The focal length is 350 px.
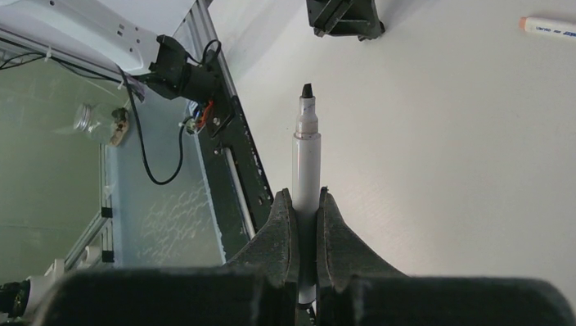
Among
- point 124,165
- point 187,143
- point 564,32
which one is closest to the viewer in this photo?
point 564,32

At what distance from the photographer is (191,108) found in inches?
29.27

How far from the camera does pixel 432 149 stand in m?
0.35

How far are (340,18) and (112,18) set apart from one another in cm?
33.8

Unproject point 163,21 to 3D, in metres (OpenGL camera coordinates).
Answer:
(-0.302, 0.344, -0.876)

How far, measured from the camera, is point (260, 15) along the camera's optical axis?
637 millimetres

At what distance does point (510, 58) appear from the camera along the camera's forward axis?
12.20 inches

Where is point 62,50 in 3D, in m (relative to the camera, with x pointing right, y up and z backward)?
(-0.525, 0.263, -0.855)

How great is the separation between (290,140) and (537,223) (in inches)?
12.55

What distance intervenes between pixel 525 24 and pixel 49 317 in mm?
383

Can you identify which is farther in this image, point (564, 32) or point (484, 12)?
point (484, 12)

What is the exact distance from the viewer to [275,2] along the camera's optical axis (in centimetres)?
61.4

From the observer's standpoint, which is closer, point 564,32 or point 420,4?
point 564,32

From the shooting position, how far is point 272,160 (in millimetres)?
523

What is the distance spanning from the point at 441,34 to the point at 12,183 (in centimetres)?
165.0

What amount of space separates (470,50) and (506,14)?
0.143 feet

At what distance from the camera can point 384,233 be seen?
1.192 feet

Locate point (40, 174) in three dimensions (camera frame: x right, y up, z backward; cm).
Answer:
(-97.4, -4.7, -145.5)

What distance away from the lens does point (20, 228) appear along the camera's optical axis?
1629mm

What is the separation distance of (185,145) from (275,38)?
11.15 inches

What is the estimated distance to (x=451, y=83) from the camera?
0.35 meters

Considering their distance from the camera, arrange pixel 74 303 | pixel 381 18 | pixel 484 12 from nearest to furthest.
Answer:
pixel 74 303 → pixel 484 12 → pixel 381 18

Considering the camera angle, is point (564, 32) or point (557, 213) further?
point (564, 32)
